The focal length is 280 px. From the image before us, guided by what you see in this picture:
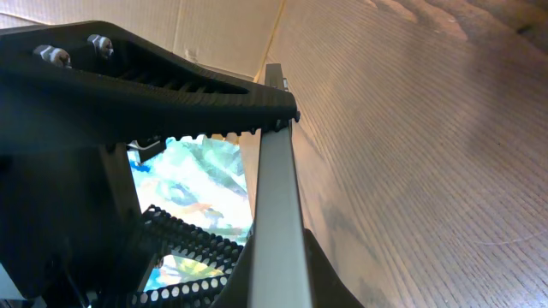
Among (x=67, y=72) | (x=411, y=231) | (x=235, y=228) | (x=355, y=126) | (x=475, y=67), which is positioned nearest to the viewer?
(x=67, y=72)

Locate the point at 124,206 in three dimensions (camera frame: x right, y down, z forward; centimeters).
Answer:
(-6.8, 2.5, 12.8)

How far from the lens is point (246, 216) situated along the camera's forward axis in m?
1.116

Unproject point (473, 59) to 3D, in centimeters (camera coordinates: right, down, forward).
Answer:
(14.2, -6.5, 19.2)

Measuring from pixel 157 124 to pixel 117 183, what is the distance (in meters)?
0.073

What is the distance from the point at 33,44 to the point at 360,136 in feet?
0.907

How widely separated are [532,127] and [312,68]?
1.035ft

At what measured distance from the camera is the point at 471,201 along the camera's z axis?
179mm

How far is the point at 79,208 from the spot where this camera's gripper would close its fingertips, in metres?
0.071

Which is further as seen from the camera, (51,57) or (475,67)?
(475,67)

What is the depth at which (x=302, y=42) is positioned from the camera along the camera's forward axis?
49.0 centimetres

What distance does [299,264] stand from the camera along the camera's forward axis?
2.56 inches

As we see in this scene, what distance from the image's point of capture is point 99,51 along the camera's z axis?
0.266 ft

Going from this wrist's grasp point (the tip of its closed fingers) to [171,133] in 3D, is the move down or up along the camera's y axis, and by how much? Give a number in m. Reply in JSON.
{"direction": "up", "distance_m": 0.040}

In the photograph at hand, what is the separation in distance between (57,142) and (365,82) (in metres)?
0.295

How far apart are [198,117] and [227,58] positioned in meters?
0.683

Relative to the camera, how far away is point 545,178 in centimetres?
14.6

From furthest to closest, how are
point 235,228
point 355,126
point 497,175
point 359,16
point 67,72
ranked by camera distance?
1. point 235,228
2. point 359,16
3. point 355,126
4. point 497,175
5. point 67,72

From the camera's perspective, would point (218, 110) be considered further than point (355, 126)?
No

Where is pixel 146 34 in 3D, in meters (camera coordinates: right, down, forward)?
(-0.290, -0.275, 0.642)

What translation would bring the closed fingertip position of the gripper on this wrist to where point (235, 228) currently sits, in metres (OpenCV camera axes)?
(-0.146, 0.276, 1.052)

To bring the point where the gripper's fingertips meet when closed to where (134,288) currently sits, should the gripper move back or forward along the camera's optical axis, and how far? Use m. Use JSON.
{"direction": "forward", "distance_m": 0.022}

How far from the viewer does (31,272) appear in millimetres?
79

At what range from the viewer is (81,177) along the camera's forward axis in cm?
10.0

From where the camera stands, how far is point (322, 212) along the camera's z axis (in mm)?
345

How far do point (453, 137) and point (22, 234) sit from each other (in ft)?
0.774

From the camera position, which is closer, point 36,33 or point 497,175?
point 36,33
